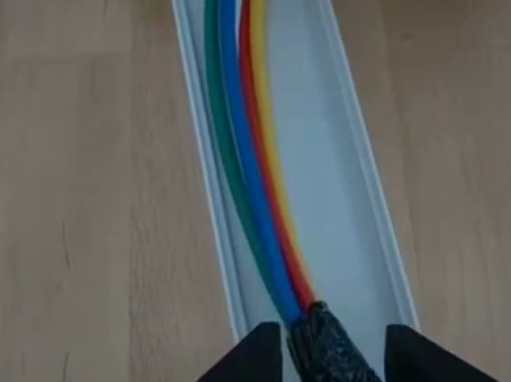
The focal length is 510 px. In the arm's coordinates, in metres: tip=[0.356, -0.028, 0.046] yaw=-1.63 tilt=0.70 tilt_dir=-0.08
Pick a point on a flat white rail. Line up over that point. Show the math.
Flat white rail: at (356, 180)
Where the gripper would land: (316, 360)
Offset right in the image ≈ 0.016 m
Offset up in the image ≈ 0.059 m
Image right, in the arm's axes = (cos(yaw), sin(yaw)) = (cos(-1.63), sin(-1.63)) = (-0.059, -0.998)
Image up, in the arm's axes = (-sin(yaw), cos(yaw)) = (0.998, -0.059)
Move = offset right × image right + offset up × image up = 0.016 × (-0.059, -0.998) + 0.059 × (0.998, -0.059) = (0.058, -0.019) m
Goal = tip + move = (0.356, -0.028) + (0.058, -0.019) = (0.414, -0.047) m
Length of the move = √(0.058² + (-0.019)²) = 0.061 m
Lined up before moving (within 0.02 m)? 0.061 ≥ 0.02, so no
